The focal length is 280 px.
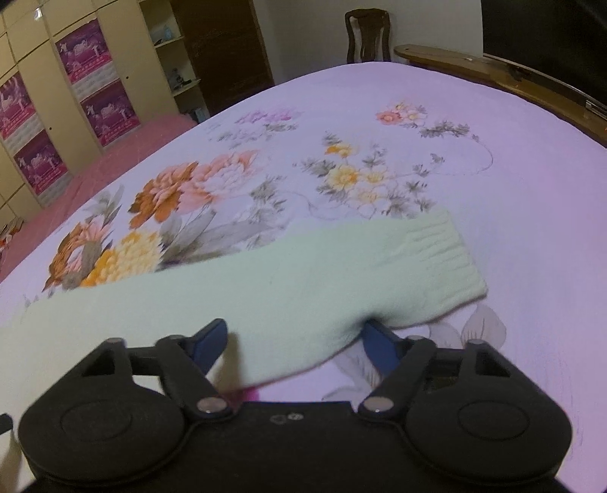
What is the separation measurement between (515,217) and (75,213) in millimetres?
583

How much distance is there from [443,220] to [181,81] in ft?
9.337

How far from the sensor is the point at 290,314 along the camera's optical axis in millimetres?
173

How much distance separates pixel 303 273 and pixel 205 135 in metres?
0.318

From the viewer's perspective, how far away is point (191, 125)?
1277 mm

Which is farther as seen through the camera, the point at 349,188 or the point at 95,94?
the point at 95,94

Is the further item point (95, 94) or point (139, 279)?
point (95, 94)

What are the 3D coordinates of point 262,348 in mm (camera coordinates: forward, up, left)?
(162, -55, 21)

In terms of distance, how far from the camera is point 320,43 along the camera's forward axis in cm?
192.7

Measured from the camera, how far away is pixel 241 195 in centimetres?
26.3

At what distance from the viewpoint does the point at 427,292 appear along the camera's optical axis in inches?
6.07

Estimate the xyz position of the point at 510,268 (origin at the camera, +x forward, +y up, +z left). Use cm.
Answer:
(15.2, -0.7, -14.4)

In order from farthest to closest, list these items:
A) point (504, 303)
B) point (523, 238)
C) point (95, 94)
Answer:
1. point (95, 94)
2. point (523, 238)
3. point (504, 303)

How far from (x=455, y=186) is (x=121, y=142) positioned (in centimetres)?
198.5

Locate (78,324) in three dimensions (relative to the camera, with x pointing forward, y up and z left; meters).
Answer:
(0.206, -0.065, 0.214)

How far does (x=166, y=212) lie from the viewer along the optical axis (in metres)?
0.279

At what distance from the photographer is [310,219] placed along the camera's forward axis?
221 millimetres

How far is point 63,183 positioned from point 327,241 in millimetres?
2544

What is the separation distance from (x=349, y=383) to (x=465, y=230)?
136mm

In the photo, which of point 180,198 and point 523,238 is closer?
point 523,238

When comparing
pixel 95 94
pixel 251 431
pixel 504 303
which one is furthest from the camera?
pixel 95 94

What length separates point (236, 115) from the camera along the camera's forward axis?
40.9 cm

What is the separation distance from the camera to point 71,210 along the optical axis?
1.007 m
